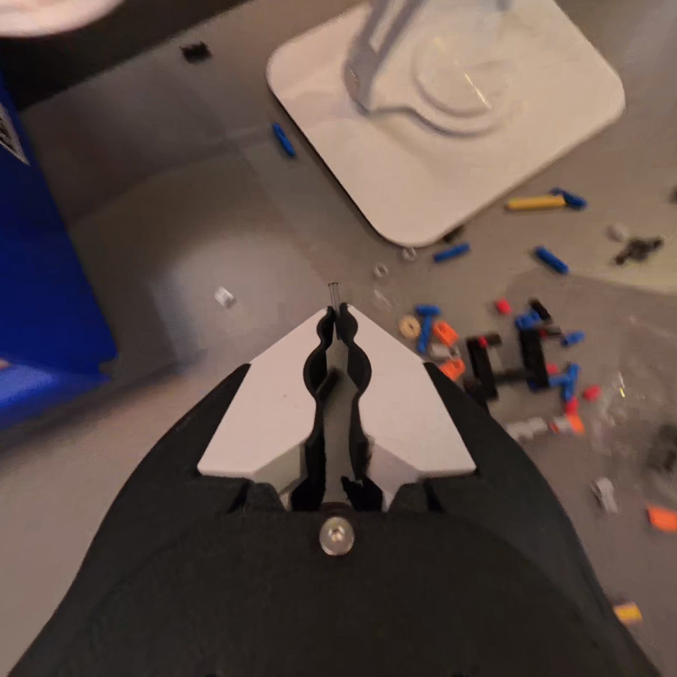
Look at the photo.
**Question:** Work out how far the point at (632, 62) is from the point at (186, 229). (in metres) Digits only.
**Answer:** 0.355

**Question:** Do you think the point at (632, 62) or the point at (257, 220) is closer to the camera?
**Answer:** point at (257, 220)

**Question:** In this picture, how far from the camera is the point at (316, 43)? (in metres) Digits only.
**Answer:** 0.195

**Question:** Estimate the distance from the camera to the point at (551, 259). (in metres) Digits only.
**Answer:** 0.186

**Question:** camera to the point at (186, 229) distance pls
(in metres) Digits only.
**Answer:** 0.174

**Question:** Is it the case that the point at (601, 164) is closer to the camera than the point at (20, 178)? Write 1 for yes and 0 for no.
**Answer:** 0

